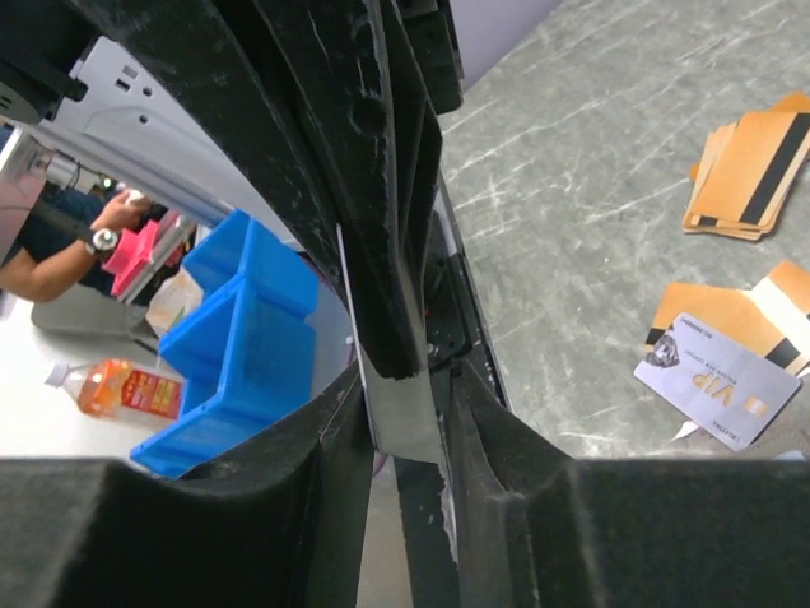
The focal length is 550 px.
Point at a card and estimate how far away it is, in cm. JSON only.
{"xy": [729, 390], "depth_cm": 33.0}
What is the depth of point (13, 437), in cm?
211.0
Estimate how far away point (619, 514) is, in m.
0.031
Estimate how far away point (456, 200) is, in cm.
61.0
